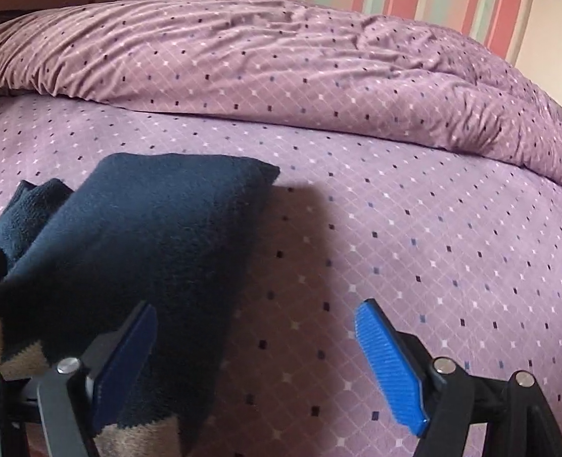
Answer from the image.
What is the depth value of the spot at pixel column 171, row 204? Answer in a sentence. From the lens, the spot at pixel column 171, row 204 is about 24.6 centimetres away.
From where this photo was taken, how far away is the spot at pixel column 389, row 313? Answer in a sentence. From the viewpoint of this photo, the spot at pixel column 389, row 313 is 28.9 centimetres away.
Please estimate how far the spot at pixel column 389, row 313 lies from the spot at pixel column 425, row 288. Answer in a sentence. The 3D distance between the spot at pixel column 389, row 313 and the spot at pixel column 425, row 288 comes to 6.0 centimetres.
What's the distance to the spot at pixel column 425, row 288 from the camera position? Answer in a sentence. The range from the camera to the spot at pixel column 425, row 288 is 31.3 centimetres.
